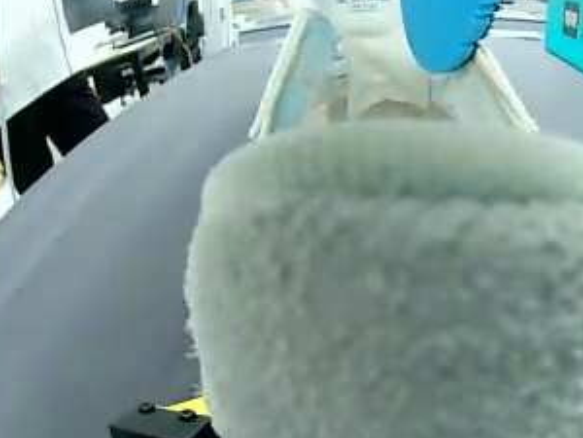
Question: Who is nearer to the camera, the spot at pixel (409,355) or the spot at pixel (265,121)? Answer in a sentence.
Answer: Comparing the spot at pixel (409,355) with the spot at pixel (265,121), the nearer to the camera is the spot at pixel (409,355).

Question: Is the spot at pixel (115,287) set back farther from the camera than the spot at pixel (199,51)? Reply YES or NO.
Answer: NO

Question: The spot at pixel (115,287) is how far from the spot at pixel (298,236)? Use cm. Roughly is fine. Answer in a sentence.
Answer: Measured in 3D, the distance from the spot at pixel (298,236) to the spot at pixel (115,287) is 20cm.

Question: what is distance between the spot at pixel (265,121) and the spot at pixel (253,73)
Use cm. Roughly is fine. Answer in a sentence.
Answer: The spot at pixel (253,73) lies at a distance from the spot at pixel (265,121) of about 52cm.

